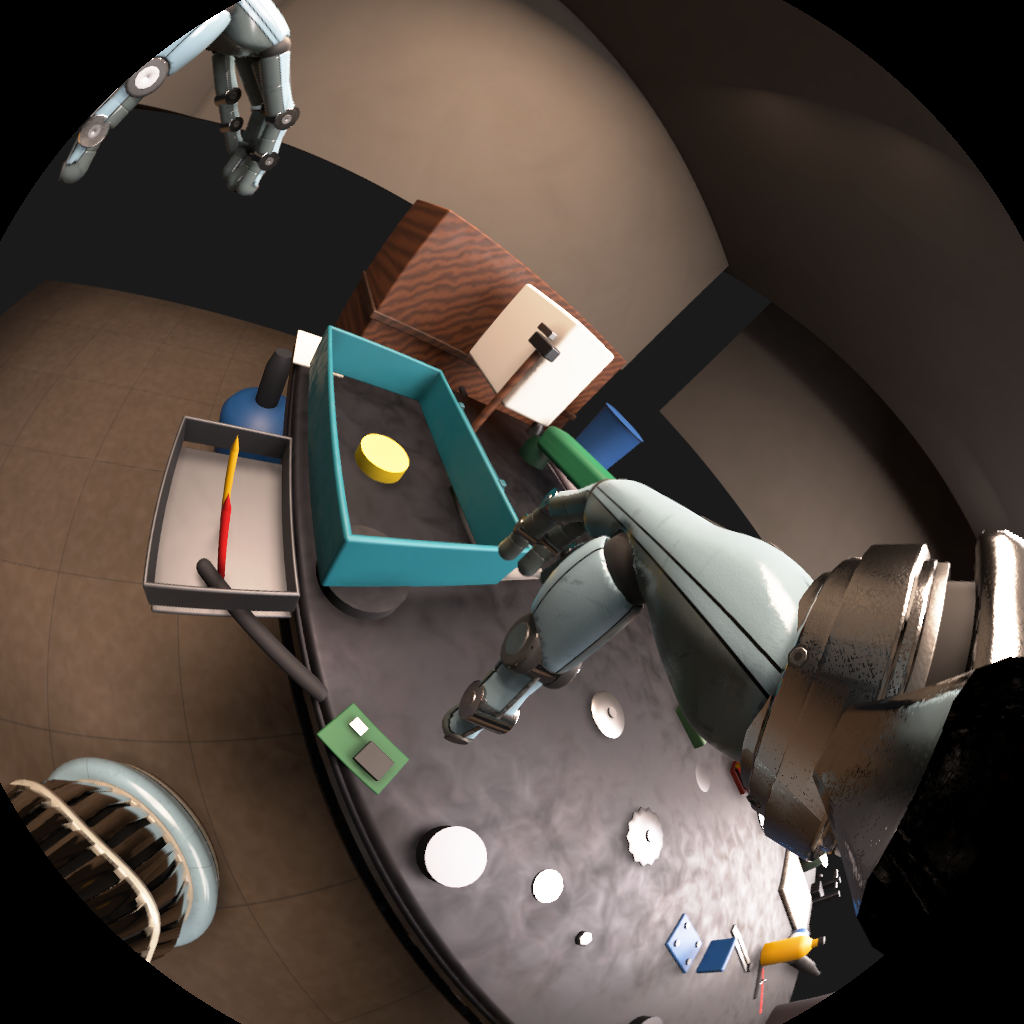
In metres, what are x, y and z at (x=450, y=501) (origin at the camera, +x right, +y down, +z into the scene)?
(-0.123, -0.021, 0.688)

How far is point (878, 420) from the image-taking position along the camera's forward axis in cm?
194.7

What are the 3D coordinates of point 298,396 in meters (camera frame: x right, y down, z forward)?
(-0.415, -0.224, 0.565)

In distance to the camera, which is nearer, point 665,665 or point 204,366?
point 665,665

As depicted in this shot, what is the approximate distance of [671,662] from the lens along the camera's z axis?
0.214 feet

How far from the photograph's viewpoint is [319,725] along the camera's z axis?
0.287 m

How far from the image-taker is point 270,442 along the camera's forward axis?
16.76 inches

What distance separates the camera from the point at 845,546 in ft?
7.129

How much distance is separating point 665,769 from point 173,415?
218.6 centimetres

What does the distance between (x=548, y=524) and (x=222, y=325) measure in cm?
272.2

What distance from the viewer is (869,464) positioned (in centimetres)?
203.3

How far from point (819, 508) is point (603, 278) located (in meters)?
2.798

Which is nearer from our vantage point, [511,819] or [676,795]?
[511,819]

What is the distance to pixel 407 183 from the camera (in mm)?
1018

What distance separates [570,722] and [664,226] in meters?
2.625

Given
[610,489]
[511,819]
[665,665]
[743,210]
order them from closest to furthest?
[665,665], [610,489], [511,819], [743,210]

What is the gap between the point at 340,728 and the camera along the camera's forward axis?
0.932 feet

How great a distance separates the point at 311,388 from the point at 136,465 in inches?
45.14

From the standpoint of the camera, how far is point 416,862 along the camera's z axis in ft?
0.723

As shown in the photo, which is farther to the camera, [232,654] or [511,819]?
[232,654]

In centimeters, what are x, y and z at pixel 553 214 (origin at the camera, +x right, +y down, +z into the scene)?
(22.3, -159.5, 138.5)

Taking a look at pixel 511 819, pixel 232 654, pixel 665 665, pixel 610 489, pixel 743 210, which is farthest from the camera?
pixel 743 210

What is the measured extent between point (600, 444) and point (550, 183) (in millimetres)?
1427
